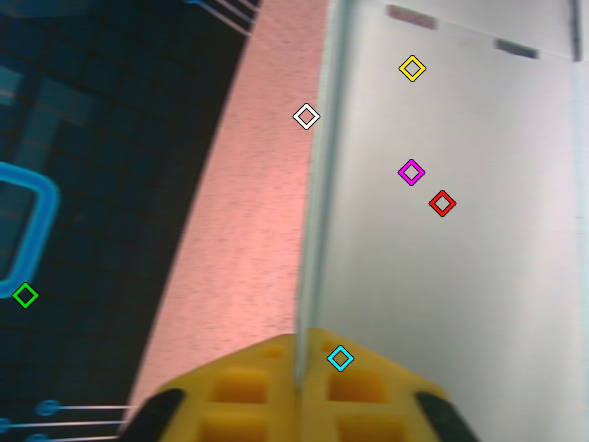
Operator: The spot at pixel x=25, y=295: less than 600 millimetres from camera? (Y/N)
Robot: Y
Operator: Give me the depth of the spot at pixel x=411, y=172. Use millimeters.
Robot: Looks like 131 millimetres.
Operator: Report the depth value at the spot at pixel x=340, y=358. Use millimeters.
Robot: 74 millimetres, roughly.
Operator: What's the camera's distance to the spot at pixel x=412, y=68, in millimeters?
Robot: It's 139 millimetres away.
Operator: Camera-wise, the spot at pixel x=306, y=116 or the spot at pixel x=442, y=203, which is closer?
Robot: It looks like the spot at pixel x=442, y=203 is nearer.
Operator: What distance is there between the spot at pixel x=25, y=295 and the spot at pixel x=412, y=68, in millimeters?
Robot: approx 421 millimetres
